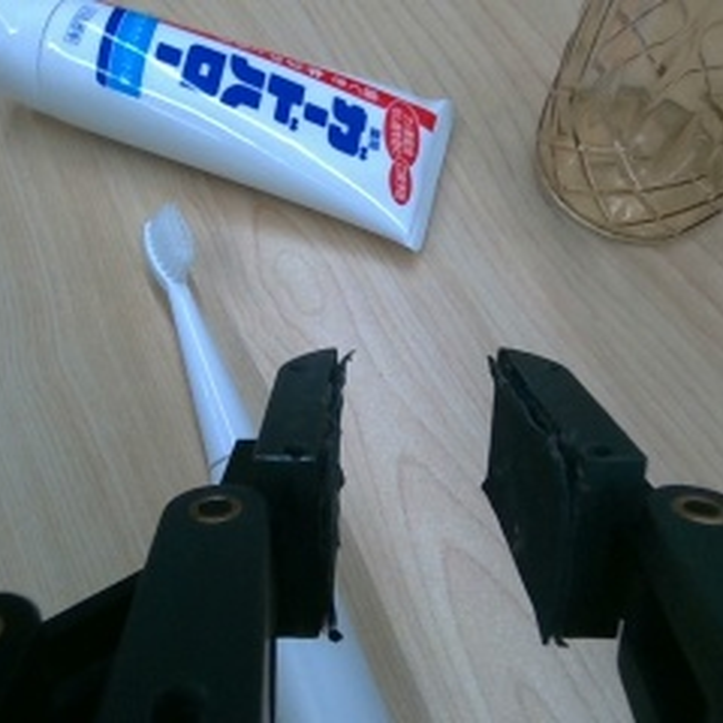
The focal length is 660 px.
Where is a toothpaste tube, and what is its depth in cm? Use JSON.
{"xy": [320, 137], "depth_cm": 20.5}
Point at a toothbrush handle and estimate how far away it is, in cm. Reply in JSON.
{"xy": [218, 402], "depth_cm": 19.3}
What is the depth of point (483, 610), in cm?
17.8
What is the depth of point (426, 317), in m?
0.209
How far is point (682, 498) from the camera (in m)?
0.071
